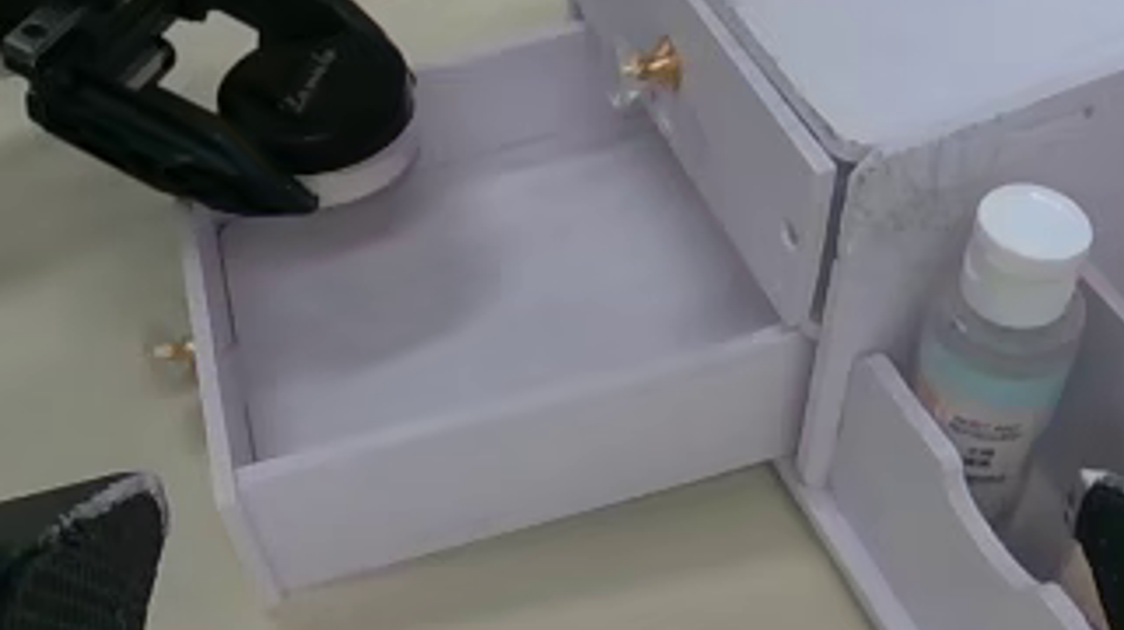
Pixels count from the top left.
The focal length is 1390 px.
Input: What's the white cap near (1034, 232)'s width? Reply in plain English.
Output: The real width of the white cap near (1034, 232) is roughly 2.1 centimetres.
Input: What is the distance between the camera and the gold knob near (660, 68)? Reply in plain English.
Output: The z-distance from the camera to the gold knob near (660, 68) is 34.1 centimetres.
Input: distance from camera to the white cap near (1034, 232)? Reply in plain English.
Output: The z-distance from the camera to the white cap near (1034, 232) is 26.5 centimetres.
